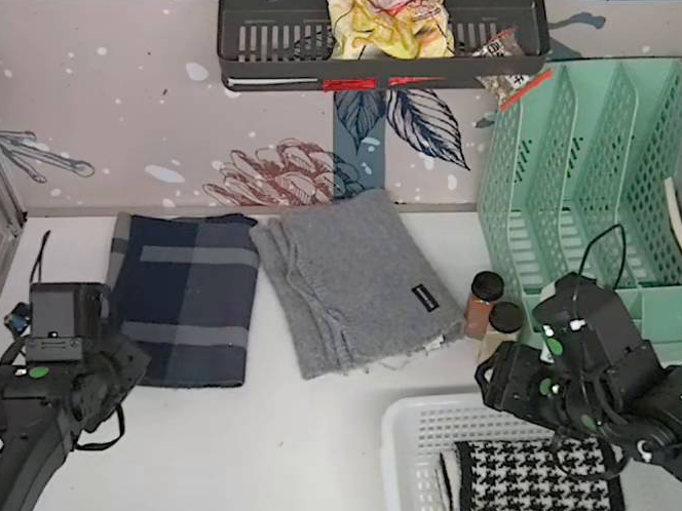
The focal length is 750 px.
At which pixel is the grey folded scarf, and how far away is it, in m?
(350, 282), 1.088 m
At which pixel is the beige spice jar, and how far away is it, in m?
(503, 323), 0.970 m
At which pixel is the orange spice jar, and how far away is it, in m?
(486, 288), 1.007 m
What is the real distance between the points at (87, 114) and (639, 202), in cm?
87.2
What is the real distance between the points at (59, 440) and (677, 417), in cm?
45.8
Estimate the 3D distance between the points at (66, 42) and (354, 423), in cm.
67.1
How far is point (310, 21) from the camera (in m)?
0.957
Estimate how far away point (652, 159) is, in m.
1.117
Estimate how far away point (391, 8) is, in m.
0.885
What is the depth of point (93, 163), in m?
1.229
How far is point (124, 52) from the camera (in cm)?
108.2
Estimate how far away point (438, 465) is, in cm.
89.9
